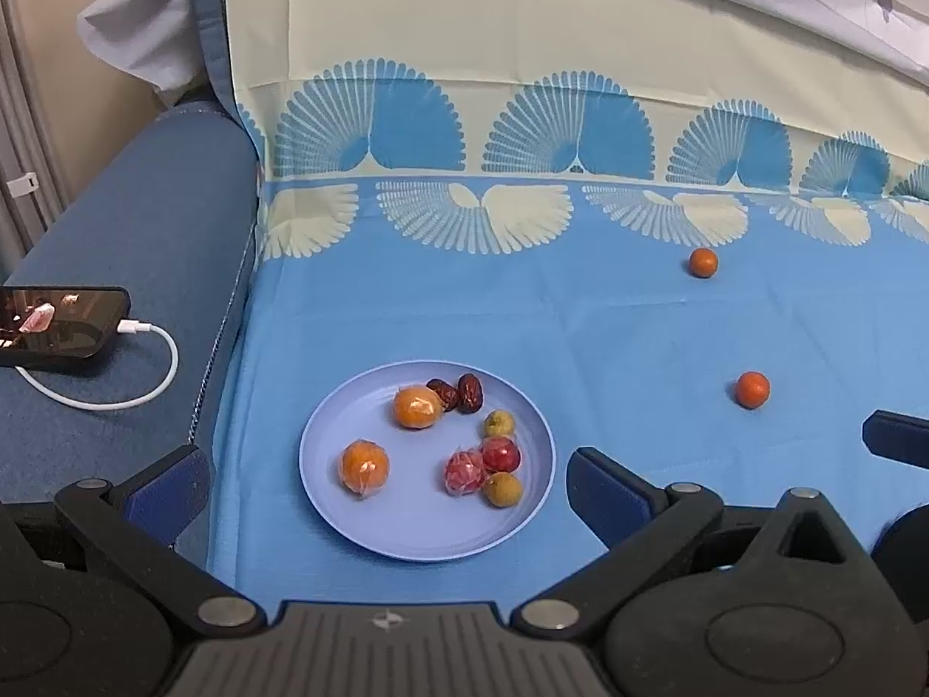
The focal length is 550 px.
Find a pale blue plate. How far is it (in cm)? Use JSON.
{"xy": [335, 513], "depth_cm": 39.5}
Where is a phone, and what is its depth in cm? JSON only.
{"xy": [28, 328], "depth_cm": 32.0}
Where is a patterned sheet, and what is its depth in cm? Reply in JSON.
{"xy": [557, 305], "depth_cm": 59.8}
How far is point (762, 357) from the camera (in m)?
0.503
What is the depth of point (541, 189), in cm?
77.2
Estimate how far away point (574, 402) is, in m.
0.488
